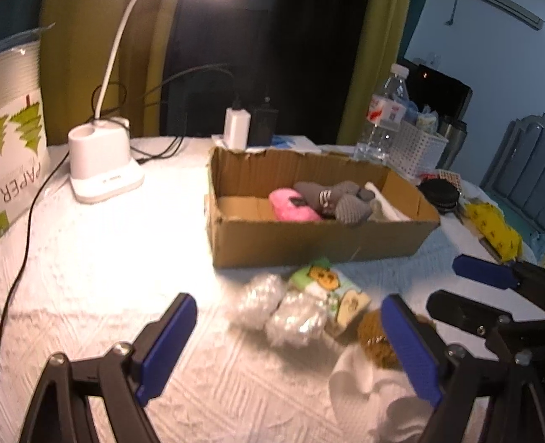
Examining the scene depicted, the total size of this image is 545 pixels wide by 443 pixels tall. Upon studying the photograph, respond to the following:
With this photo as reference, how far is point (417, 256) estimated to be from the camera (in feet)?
1.00

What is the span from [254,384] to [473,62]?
238.5 centimetres

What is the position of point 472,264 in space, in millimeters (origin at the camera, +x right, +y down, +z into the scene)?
(156, 33, 154)

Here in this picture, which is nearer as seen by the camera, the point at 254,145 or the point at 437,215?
the point at 437,215

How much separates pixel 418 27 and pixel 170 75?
2.08 m

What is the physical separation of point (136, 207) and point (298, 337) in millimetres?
233

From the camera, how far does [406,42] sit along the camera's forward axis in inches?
47.43

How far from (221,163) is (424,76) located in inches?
75.78

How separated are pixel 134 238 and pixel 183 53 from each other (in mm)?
618

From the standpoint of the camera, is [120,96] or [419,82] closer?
[120,96]

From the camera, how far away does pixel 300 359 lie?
18.0cm

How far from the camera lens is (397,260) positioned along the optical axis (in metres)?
0.29

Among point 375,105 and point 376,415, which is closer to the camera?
point 376,415

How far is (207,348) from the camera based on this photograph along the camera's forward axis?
17.2cm

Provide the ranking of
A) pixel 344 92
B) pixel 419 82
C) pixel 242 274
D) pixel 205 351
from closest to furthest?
pixel 205 351
pixel 242 274
pixel 344 92
pixel 419 82

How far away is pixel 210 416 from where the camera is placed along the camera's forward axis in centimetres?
13.1

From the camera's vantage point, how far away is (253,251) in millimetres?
223

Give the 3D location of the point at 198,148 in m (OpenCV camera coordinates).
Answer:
(-0.127, -0.124, 0.415)

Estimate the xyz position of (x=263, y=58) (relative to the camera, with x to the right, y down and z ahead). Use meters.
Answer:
(-0.037, -0.554, 0.745)

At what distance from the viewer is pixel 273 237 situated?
0.695 ft

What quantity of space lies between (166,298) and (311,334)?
0.12 meters

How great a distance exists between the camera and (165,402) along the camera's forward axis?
13.0cm

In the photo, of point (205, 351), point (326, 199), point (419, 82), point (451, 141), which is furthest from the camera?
point (419, 82)
